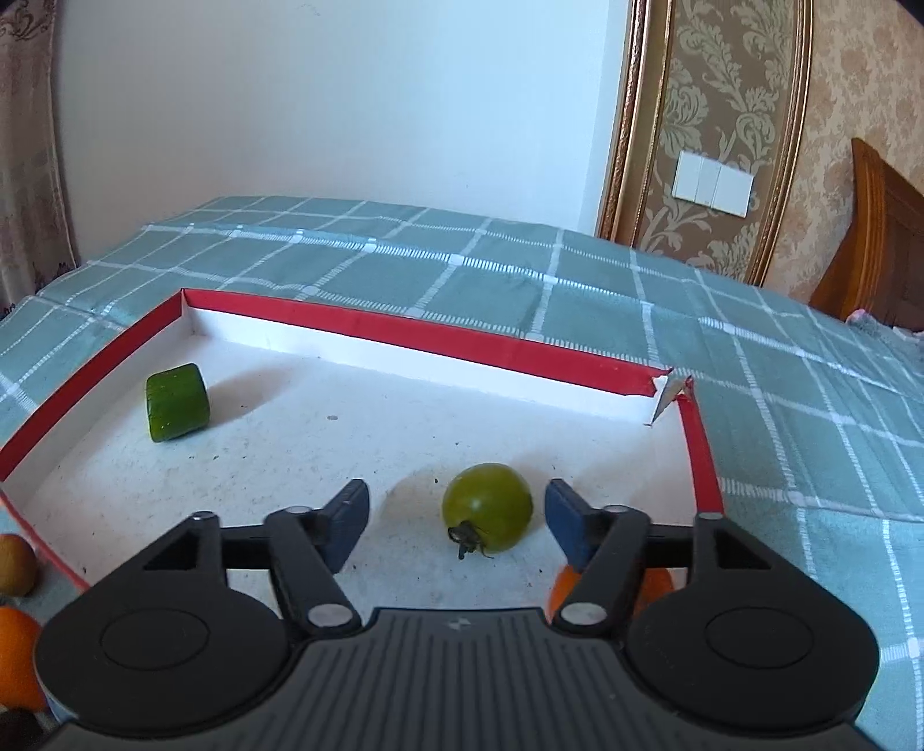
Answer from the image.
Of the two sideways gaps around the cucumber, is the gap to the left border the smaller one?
yes
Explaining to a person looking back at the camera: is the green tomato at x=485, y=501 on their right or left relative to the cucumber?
left
